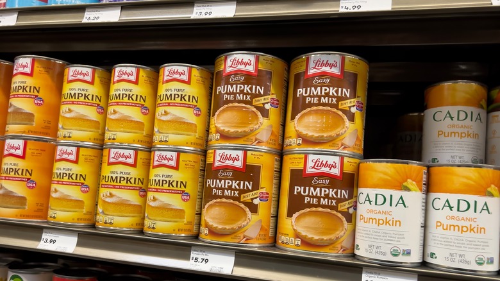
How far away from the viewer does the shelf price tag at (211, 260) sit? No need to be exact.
0.77 m.
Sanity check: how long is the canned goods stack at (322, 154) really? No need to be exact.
0.25 m.
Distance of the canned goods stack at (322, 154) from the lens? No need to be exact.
0.77 m.
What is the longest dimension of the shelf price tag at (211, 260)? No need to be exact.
0.05 m.
